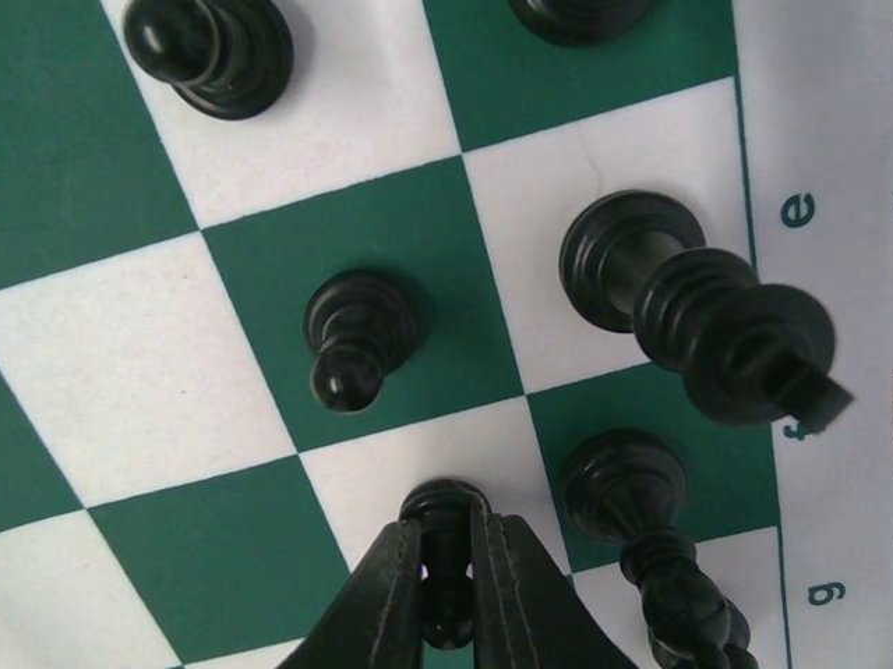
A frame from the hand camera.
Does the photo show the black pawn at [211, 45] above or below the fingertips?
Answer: above
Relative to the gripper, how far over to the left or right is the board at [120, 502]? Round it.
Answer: left 6 centimeters
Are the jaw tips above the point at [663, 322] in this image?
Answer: no
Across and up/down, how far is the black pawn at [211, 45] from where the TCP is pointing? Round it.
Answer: left 2 centimeters, up 7 centimeters
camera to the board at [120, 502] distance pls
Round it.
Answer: 10 centimeters
